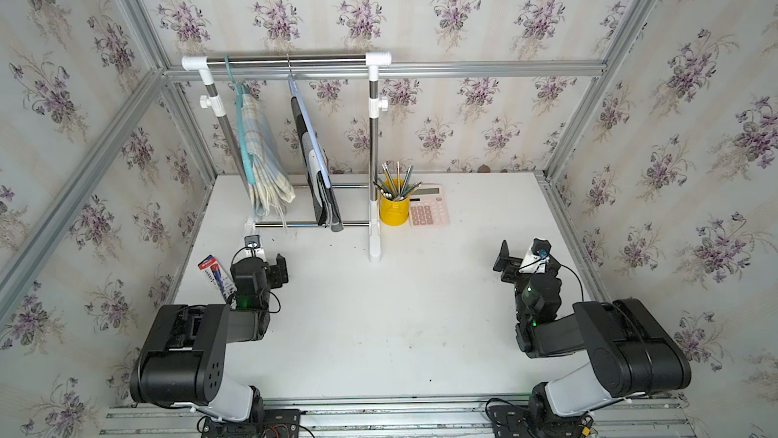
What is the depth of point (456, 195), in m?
1.18
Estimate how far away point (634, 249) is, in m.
0.92
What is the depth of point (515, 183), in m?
1.23
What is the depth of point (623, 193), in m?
0.97
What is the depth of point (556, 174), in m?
1.25
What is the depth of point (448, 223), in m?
1.09
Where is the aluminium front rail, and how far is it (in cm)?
(410, 427), 76.1 cm
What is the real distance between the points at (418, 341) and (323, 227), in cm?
37.3
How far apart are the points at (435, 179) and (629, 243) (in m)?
0.58
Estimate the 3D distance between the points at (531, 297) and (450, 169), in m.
0.65
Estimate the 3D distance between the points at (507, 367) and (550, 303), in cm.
24.2
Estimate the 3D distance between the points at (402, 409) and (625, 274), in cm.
68.4
